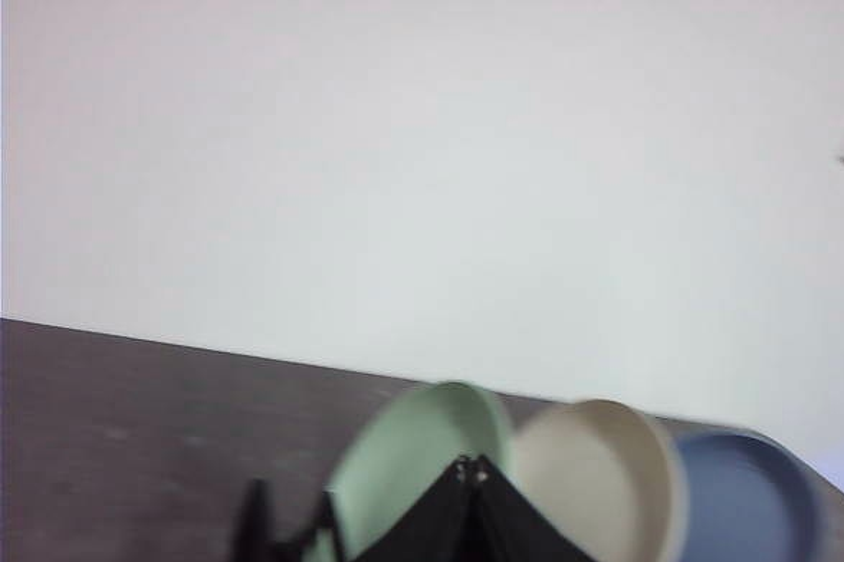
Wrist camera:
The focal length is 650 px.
Query: How far left or right of the fingertips is the green plate at (439, 423)?
a: 0.02 m to the left
b: 0.02 m to the right
Result: a
Query: find the forward offset of the green plate at (439, 423) from the fingertips along the approach axis
a: 0.81 m
b: 0.51 m
c: 0.20 m
d: 0.32 m
Result: d
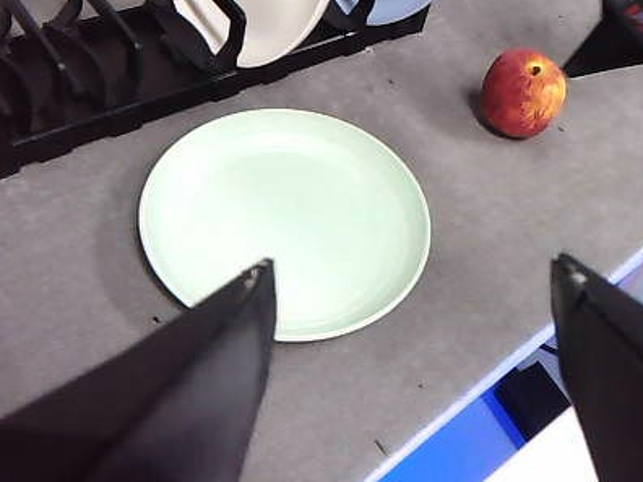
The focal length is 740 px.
Query: How far left or right of the fingertips is the plate at (296, 189)?
a: 0.09 m to the right
b: 0.09 m to the left
Result: b
Query: find the forward offset of the plate at (296, 189) from the fingertips along the approach axis
a: 0.18 m
b: 0.26 m
c: 0.39 m
d: 0.57 m
Result: c
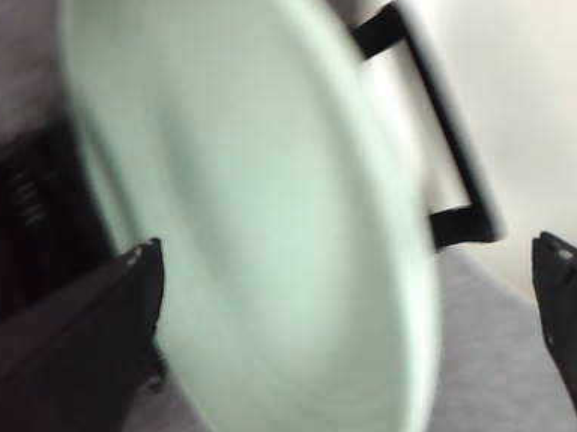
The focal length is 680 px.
Query: How far left or right of the fingertips is the green plate at (233, 138)?
a: 0.04 m to the left
b: 0.04 m to the right
Result: a
Query: find the forward offset of the green plate at (233, 138) from the fingertips along the approach axis
a: 0.18 m
b: 0.35 m
c: 0.09 m
d: 0.05 m
Result: c
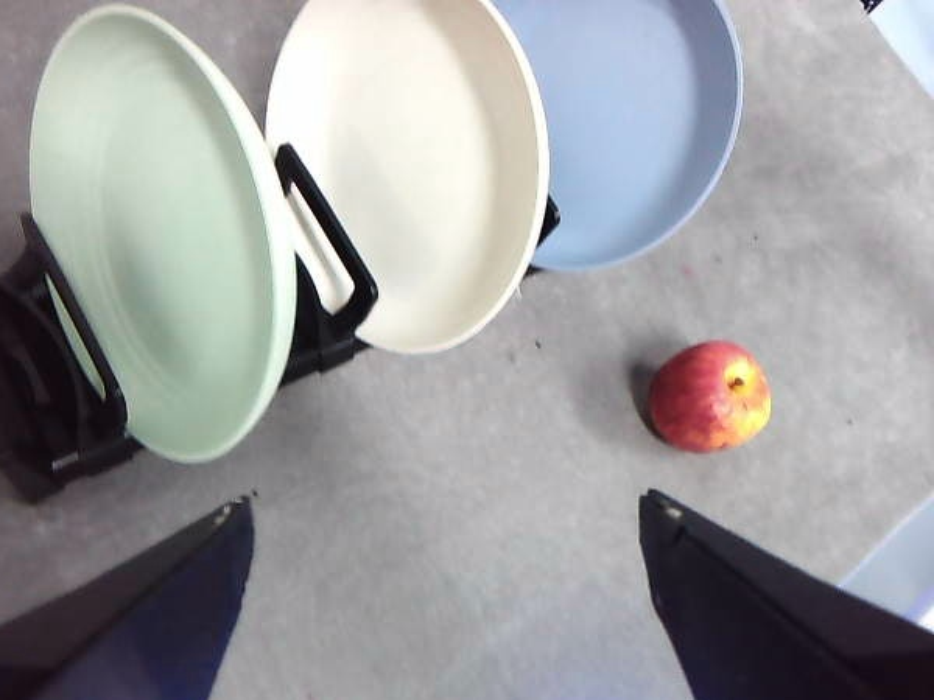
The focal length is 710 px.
Query: How far left or right of the fingertips is the pale green plate at (164, 218)?
a: 0.13 m to the left
b: 0.13 m to the right
Result: a
Query: find the forward offset of the apple at (710, 395) from the fingertips along the approach axis
a: 2.50 m
b: 1.24 m
c: 0.61 m
d: 0.30 m
Result: d
